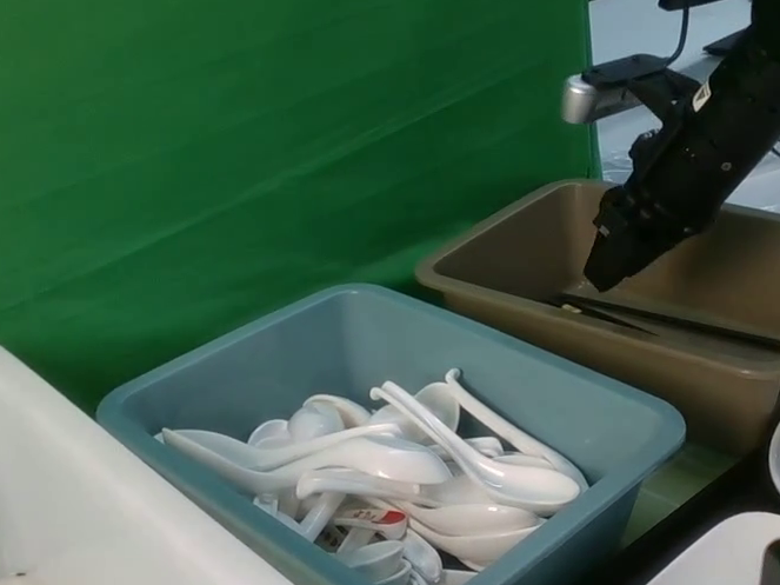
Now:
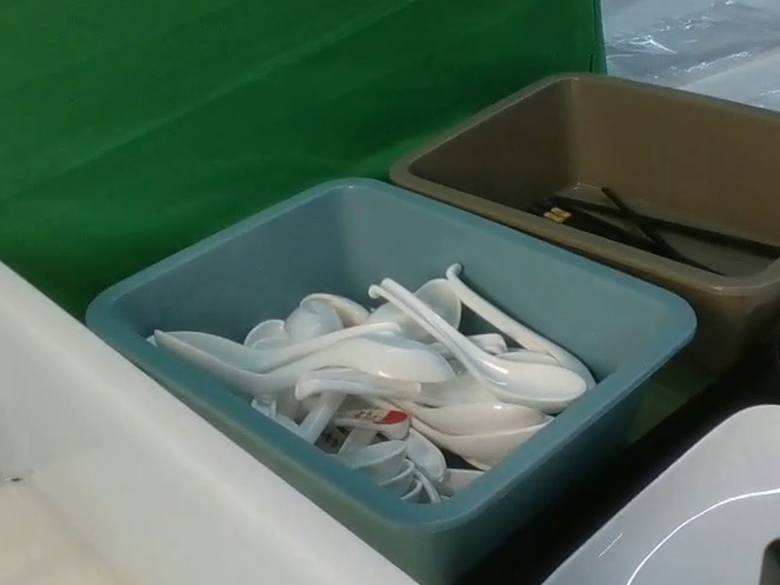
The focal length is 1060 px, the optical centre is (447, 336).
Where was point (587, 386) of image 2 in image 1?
[580, 490]
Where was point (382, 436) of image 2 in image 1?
[380, 535]
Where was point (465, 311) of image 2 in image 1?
[463, 414]
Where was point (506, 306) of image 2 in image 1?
[503, 410]
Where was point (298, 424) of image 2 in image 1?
[298, 522]
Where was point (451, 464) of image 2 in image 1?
[446, 564]
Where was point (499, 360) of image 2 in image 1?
[495, 463]
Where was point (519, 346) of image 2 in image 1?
[515, 450]
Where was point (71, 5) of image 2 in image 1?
[97, 121]
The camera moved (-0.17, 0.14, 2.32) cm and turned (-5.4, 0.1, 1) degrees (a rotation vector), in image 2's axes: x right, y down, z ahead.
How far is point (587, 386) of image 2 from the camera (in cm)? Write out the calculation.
Match in image 1: (580, 490)
Lens distortion: small
Corrected for the turn = (580, 490) rotated by (5.4, -0.1, -1) degrees = (579, 387)
Parallax in x = 579 - 587 = -8 px, too small to triangulate
Depth ≈ 60.8 cm
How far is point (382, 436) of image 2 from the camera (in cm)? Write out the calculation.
Match in image 1: (380, 535)
Lens distortion: small
Corrected for the turn = (380, 535) rotated by (5.4, -0.1, -1) degrees = (382, 434)
Parallax in y = 434 - 436 = -2 px, too small to triangulate
Depth ≈ 61.9 cm
